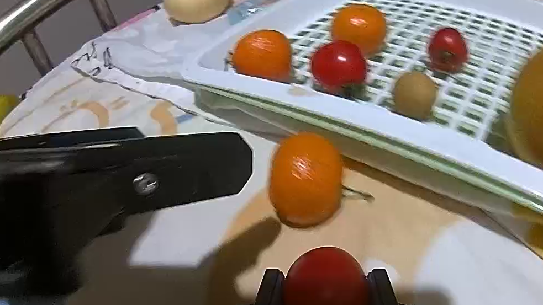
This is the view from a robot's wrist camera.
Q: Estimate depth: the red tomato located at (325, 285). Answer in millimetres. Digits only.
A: 107
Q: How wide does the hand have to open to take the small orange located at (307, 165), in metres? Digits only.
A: 0.03
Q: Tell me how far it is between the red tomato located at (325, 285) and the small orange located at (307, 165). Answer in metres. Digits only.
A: 0.05
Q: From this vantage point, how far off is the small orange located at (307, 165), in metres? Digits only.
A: 0.14
